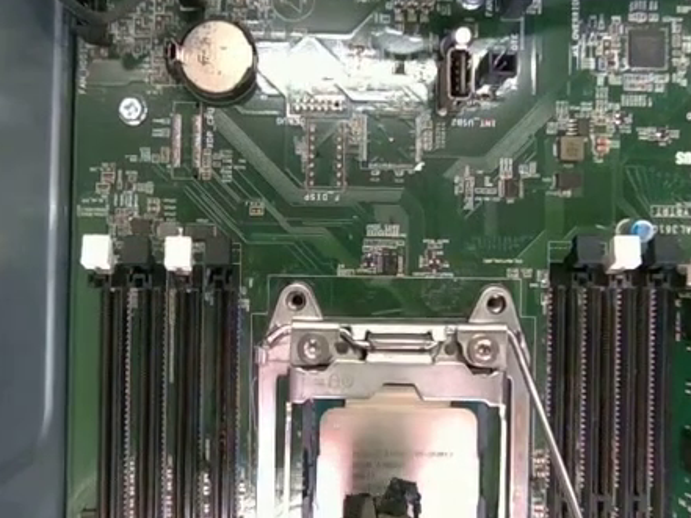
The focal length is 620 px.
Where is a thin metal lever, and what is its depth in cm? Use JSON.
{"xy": [561, 474], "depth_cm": 17.4}
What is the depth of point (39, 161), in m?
0.16
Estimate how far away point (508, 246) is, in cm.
17.6
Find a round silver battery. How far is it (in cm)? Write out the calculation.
Pixel: (217, 58)
Edge pixels: (166, 62), (257, 62)
Apparent size = 257 - 166 = 91 px
True size ≈ 2.4 cm
Depth = focal length × true size / apparent size = 620 × 2.4 / 91 = 16.4 cm
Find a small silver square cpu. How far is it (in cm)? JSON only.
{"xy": [406, 440], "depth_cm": 16.7}
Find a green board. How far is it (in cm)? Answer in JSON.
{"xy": [356, 201], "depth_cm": 17.5}
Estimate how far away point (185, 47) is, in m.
0.17
